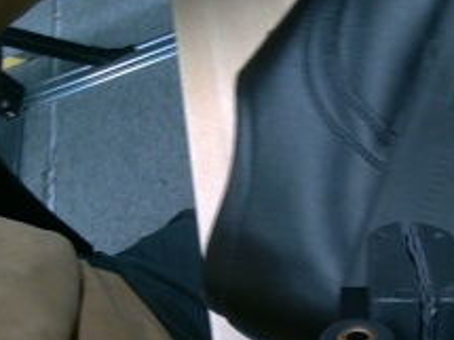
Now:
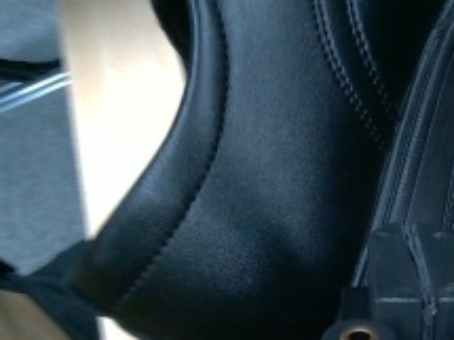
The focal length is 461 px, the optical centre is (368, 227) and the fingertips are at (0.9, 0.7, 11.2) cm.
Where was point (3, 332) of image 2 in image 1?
[109, 310]
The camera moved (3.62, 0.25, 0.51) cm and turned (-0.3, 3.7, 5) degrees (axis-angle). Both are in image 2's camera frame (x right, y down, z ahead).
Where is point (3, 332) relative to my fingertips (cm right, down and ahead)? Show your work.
Same point in image 1: (109, 310)
Lens distortion: small
With the camera's turn undone = (109, 310) rotated by (0.3, -3.7, -5) degrees = (77, 335)
Disparity in x = 77 - 3 = 74 px
Pixels from centre = 77 - 368 = -291 px
Depth = (focal length * move right - pixels from centre * move ahead) / disparity = (461 * 3.62 - (-291) * 0.51) / 74 = (1668.82 - (-148.41)) / 74 = 1817.23 / 74 = 24.6 cm
Right of the camera ≈ -19.8 cm
Down from the camera ≈ 5.7 cm
Offset = (right, down, depth) - fingertips = (-19.8, 5.7, 24.6) - (0.9, 0.7, 11.2) = (-20.7, 5.0, 13.4) cm
Between the fingers? no
